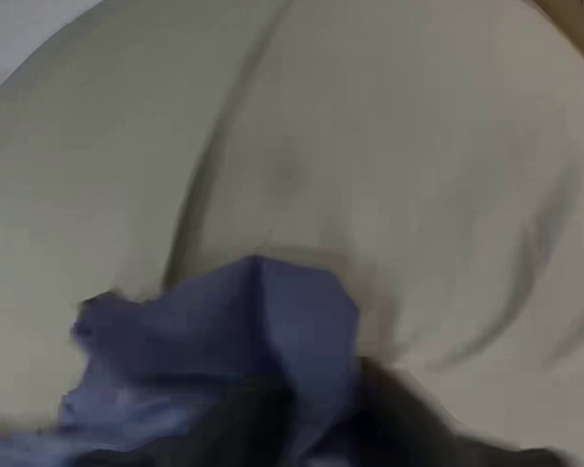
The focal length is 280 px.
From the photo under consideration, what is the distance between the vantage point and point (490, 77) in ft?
0.454

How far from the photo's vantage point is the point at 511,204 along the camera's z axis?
10.9 centimetres

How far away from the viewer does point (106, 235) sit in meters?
0.135

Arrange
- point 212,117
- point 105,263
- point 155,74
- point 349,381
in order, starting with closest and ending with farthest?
point 349,381
point 105,263
point 212,117
point 155,74

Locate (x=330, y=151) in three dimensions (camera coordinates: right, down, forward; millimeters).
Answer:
(18, -40, 130)

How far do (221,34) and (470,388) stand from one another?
10.80 inches

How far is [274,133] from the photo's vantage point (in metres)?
0.139

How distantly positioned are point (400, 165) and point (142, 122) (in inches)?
6.24

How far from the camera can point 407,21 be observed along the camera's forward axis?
166 mm

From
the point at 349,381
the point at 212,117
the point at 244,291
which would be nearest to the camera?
the point at 349,381

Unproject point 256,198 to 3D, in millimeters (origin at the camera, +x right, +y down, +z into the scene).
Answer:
(-16, -16, 127)

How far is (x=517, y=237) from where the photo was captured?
10.3cm

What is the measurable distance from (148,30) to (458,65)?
0.286 metres

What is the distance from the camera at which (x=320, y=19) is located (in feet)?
0.576

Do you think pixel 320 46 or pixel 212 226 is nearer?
pixel 212 226

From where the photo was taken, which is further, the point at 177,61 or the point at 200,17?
the point at 200,17

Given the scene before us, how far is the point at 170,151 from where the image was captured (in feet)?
0.479

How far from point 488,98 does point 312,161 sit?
0.394 ft

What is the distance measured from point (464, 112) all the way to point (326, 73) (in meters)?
0.084

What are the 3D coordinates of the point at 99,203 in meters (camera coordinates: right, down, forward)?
(-0.115, -0.019, 0.144)

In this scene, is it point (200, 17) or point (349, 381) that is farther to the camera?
point (200, 17)

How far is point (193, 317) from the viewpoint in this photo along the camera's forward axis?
0.107 m

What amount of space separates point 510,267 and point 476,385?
5.5cm
